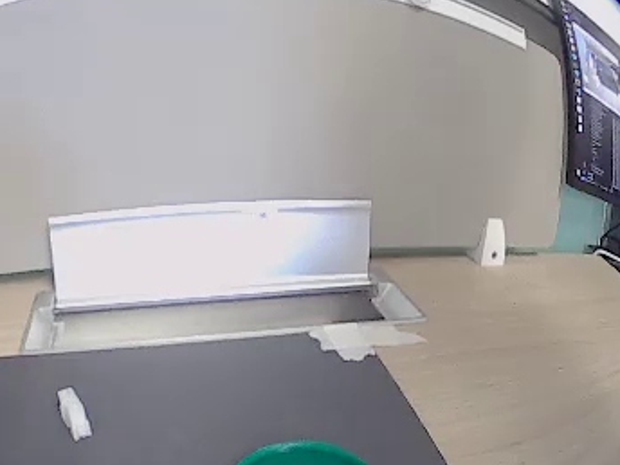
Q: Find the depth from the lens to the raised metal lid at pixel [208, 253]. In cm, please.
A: 47.8
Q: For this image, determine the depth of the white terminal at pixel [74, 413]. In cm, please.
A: 26.6
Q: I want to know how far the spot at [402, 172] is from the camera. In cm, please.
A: 52.9
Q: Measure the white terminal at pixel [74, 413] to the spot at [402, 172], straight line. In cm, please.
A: 39.6
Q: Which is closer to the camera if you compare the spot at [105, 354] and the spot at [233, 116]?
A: spot at [105, 354]
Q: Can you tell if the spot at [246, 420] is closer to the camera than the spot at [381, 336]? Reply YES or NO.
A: YES
